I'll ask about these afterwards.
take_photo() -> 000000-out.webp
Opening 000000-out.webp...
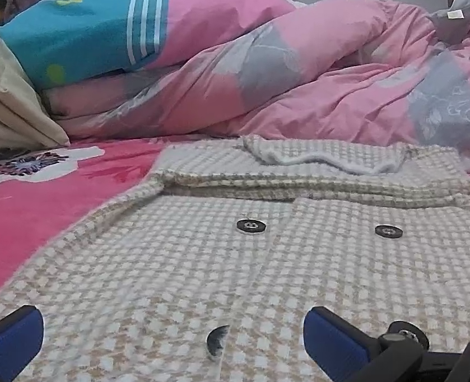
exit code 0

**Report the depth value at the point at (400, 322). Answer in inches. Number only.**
8.8

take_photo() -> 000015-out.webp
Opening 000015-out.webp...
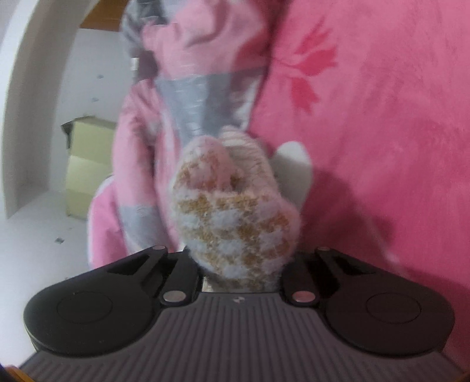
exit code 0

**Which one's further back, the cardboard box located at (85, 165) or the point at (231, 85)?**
cardboard box located at (85, 165)

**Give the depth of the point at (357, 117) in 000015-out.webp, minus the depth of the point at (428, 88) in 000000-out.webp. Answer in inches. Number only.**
-22.6

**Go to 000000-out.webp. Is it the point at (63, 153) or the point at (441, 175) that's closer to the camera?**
point at (441, 175)

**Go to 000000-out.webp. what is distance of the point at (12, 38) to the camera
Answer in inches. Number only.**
29.8

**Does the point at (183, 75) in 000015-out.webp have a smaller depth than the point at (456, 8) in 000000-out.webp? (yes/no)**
yes

